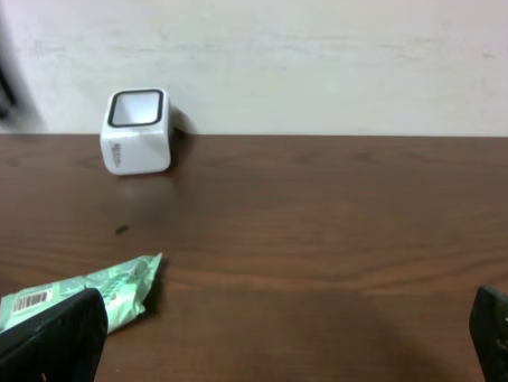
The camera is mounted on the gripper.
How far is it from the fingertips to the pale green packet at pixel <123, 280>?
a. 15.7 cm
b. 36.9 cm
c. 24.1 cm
c
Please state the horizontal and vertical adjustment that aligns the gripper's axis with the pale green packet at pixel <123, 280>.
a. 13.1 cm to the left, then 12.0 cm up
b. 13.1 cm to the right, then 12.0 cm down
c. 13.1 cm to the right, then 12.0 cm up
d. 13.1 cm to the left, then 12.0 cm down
d
